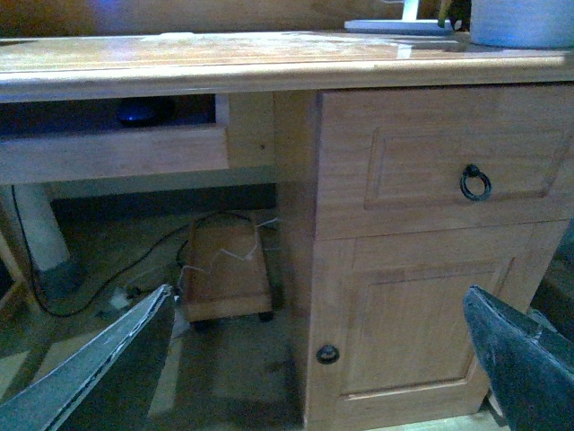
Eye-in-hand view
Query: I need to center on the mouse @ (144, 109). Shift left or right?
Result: left
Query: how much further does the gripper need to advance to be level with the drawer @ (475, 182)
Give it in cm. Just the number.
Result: 35.9
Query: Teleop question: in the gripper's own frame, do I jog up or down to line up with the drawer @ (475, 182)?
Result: down
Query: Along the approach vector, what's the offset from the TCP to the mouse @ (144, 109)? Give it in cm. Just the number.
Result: 30.7
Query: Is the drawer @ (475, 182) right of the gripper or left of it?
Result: right
